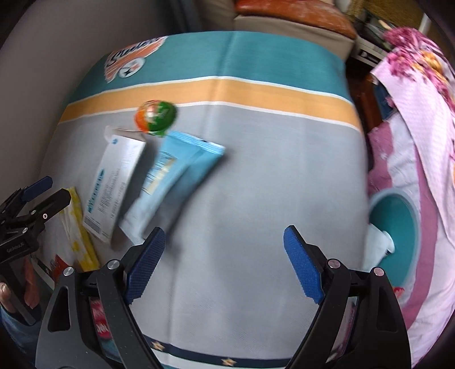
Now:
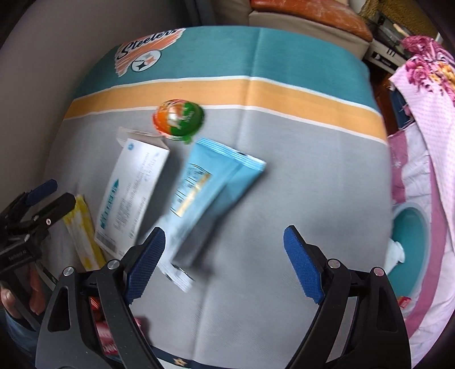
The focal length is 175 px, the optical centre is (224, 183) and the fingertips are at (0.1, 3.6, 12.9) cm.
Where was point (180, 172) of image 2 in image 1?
[154, 160]
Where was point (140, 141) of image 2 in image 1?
[122, 136]
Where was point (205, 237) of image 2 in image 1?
[173, 216]
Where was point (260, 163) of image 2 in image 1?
[219, 147]
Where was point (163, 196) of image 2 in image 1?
[140, 181]
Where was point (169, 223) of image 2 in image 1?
[141, 200]
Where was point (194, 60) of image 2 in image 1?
[173, 64]
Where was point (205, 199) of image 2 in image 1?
[170, 179]
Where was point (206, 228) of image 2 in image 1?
[173, 206]
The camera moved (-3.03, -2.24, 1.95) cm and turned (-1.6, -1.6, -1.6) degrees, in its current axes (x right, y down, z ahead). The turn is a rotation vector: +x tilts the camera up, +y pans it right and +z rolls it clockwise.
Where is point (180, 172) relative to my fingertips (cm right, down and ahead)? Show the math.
Match in image 1: (154, 160)
Lens distortion: too large to triangulate
Estimated depth ≈ 17.8 cm
Right of the camera = (x − centre x) × depth / focal length = (180 − 224) × 17.8 / 175 = -4.5 cm
Down from the camera = (y − centre y) × depth / focal length = (172 − 183) × 17.8 / 175 = -1.1 cm
From the fingertips = (right, down, depth) − fingertips = (-4.5, -1.1, 17.8) − (0.1, 3.6, 12.9) = (-4.6, -4.7, 4.9) cm
Between the fingers? no
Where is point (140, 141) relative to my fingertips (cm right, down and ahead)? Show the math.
Match in image 1: (122, 136)
Lens distortion: too large to triangulate
Estimated depth ≈ 16.9 cm
Right of the camera ≈ -9.1 cm
Down from the camera ≈ -4.5 cm
From the fingertips = (right, down, depth) − fingertips = (-9.1, -4.5, 16.9) − (0.1, 3.6, 12.9) = (-9.2, -8.1, 4.0) cm
Between the fingers? no
